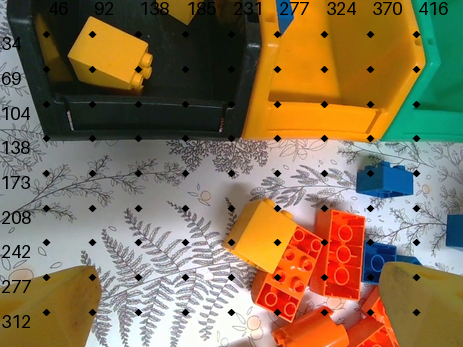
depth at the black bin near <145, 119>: 17 cm
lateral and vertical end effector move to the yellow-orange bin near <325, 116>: right 6 cm, then up 2 cm
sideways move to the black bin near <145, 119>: left 6 cm
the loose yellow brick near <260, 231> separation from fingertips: 9 cm
